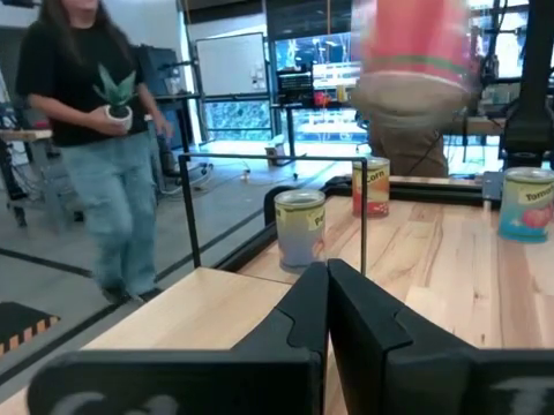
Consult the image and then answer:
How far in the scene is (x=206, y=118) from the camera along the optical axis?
5.011 metres

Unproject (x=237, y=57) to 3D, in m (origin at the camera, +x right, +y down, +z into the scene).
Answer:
(-0.496, -1.885, 4.710)

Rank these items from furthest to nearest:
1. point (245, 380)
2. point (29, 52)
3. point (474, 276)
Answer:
point (29, 52) → point (474, 276) → point (245, 380)

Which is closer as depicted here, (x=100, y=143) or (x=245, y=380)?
(x=245, y=380)

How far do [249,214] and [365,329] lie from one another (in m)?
3.078

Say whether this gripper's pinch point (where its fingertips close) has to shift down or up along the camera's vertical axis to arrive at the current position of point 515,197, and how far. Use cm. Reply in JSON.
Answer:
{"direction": "up", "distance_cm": 3.4}

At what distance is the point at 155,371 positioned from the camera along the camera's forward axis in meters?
0.036

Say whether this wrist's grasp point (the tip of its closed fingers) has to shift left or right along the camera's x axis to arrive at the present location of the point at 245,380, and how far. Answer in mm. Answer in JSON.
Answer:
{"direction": "left", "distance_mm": 17}

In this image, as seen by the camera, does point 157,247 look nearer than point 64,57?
No

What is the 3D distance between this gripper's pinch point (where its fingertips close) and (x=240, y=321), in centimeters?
25.4

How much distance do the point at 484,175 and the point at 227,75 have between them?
4.497 meters

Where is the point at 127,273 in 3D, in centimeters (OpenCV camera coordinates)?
(-77.1, 34.4, 195.1)

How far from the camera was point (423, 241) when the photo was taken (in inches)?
22.42

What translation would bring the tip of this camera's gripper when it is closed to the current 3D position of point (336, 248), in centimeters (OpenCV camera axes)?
(7.8, 4.3, 46.4)

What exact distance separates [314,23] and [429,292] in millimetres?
4655

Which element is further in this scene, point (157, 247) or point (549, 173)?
point (157, 247)

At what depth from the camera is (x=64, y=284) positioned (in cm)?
218.9

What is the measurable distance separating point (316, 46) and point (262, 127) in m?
1.170

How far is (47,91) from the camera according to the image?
58.11 inches

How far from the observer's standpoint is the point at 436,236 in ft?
1.900

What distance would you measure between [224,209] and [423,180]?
2.583 meters

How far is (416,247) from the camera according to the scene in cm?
55.4

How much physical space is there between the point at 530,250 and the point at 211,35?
512.3 centimetres

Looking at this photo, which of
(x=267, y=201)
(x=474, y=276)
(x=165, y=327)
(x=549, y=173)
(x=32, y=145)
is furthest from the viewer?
(x=32, y=145)

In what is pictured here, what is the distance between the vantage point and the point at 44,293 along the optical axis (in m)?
2.100

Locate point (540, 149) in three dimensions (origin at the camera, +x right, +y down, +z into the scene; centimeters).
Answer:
(43.9, -9.7, 60.3)

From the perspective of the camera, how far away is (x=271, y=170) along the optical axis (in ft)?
14.728
